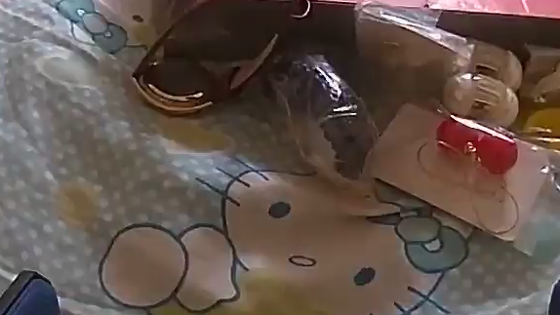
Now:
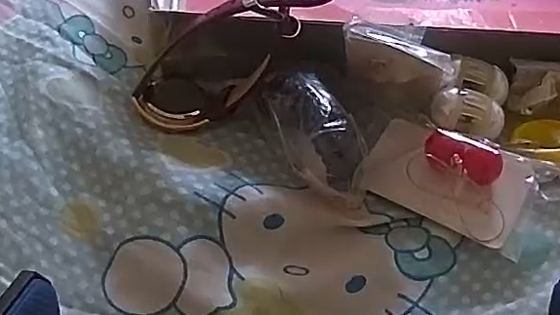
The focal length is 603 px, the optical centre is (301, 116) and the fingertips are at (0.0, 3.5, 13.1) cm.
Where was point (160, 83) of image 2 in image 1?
[162, 63]
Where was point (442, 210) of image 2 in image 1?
[454, 199]
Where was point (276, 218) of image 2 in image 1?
[282, 206]
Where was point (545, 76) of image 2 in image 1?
out of view
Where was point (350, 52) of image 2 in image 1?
[361, 33]
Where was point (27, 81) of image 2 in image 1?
[23, 60]
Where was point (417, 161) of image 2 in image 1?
[428, 148]
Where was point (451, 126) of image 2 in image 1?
[464, 112]
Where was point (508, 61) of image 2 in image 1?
[522, 47]
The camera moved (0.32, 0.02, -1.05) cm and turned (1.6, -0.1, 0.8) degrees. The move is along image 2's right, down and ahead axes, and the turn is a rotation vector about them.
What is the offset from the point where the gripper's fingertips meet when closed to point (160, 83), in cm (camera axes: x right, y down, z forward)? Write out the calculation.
Same point in image 1: (162, 63)
Lens distortion: small
With the camera's turn undone = (162, 63) rotated by (-1.6, 0.1, -0.8) degrees = (163, 82)
Disparity in x = 163 − 160 = 3 px, too small to triangulate
Depth ≈ 27.5 cm
Right of the camera = (x − centre x) × depth ÷ focal length = (160 − 301) × 27.5 ÷ 603 = -6.4 cm
Down from the camera = (y − centre y) × depth ÷ focal length = (83 − 116) × 27.5 ÷ 603 = -1.5 cm
From the fingertips = (right, down, depth) − fingertips = (-6.4, -1.5, 27.5) − (0.0, 3.5, 13.1) = (-6.4, -5.0, 14.4) cm
If I closed now, would that point be between the fingertips? no
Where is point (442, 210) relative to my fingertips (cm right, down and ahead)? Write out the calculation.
Same point in image 1: (454, 199)
Lens distortion: small
With the camera's turn undone = (454, 199) rotated by (-1.6, 0.1, -0.8) degrees = (457, 214)
Disparity in x = 457 − 442 = 15 px
Pixels from centre = 457 − 301 = 156 px
Depth = (focal length × move right − pixels from centre × move ahead) ÷ disparity = (603 × 0.32 − 156 × (-1.05)) ÷ 15 = (192.96 − (-163.8)) ÷ 15 = 356.76 ÷ 15 = 23.8 cm
Right of the camera ≈ 5.7 cm
Down from the camera ≈ 3.8 cm
From the fingertips = (right, down, depth) − fingertips = (5.7, 3.8, 23.8) − (0.0, 3.5, 13.1) = (5.7, 0.3, 10.7) cm
If I closed now, would that point be between the fingertips? no
